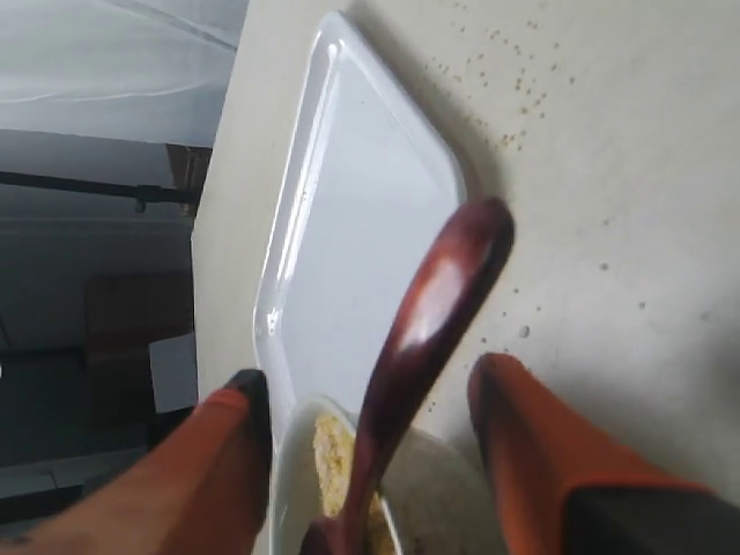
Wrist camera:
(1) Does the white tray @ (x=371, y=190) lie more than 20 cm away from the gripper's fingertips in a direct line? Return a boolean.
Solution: False
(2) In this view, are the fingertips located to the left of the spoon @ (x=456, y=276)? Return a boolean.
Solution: True
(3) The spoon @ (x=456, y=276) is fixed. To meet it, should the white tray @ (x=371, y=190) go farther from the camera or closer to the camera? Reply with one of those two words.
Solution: Closer
